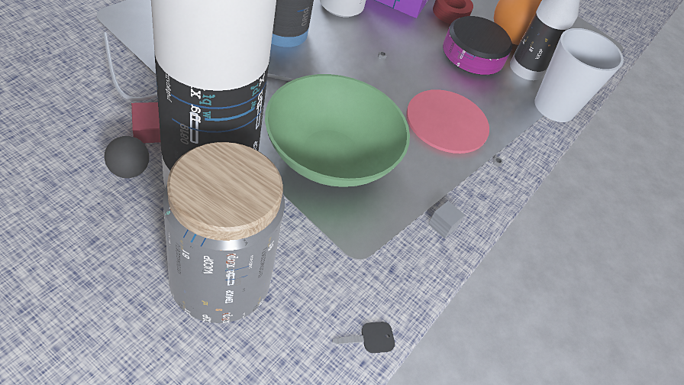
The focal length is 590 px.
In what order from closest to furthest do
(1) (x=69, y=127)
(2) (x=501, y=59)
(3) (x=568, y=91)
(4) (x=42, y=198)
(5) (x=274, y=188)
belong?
(5) (x=274, y=188)
(4) (x=42, y=198)
(1) (x=69, y=127)
(3) (x=568, y=91)
(2) (x=501, y=59)

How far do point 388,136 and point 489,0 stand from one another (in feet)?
1.241

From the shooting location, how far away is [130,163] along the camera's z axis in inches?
21.32

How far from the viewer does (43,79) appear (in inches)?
24.57

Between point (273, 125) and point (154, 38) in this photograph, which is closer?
point (154, 38)

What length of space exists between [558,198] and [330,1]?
1.149 m

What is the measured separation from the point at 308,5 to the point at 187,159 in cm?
34.6

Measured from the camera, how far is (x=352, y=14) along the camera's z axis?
78.4 centimetres

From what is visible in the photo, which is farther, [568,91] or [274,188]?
[568,91]

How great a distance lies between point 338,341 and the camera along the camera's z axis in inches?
19.79

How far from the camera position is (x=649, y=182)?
1809mm

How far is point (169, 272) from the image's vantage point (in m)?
0.475

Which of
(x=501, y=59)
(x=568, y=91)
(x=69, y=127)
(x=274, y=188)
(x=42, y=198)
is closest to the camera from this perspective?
(x=274, y=188)

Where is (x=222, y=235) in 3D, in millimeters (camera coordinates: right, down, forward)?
(-79, 29, 395)

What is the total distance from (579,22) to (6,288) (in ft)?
2.706

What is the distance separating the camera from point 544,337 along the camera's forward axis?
1.403 metres

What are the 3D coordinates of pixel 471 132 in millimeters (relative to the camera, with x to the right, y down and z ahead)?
(151, -70, 691)

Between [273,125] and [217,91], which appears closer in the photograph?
[217,91]

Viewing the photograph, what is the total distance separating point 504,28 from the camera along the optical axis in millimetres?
794

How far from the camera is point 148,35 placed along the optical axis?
69.5 centimetres

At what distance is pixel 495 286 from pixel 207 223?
1.193m

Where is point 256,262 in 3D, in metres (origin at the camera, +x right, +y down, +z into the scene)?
(-0.062, 0.051, 0.434)

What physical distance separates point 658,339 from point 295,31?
1.248 m
